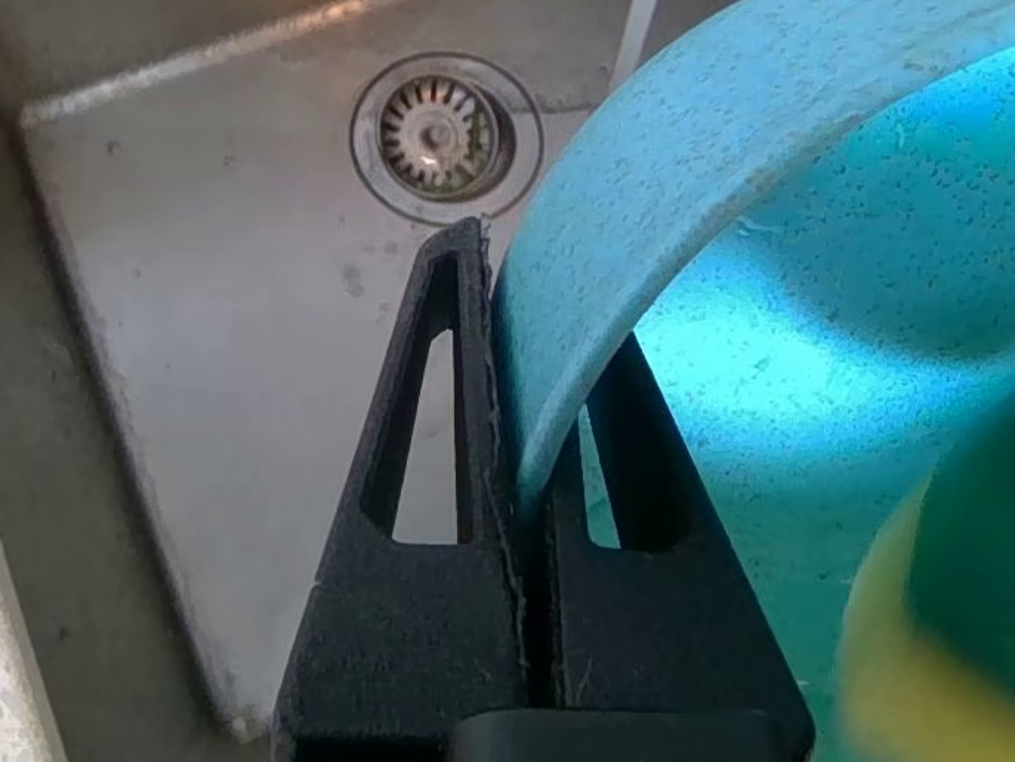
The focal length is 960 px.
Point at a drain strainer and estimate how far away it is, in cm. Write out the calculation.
Pixel: (447, 127)
Opposite edges: (353, 153), (539, 119)
Apparent size = √((539 − 353)² + (153 − 119)²) = 189 px
Real size ≈ 12.3 cm
Distance from the camera = focal length × real size / apparent size = 960 × 12.3 / 189 = 62.5 cm
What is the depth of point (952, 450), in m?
0.184
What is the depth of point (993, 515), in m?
0.178
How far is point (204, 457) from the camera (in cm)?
52.7
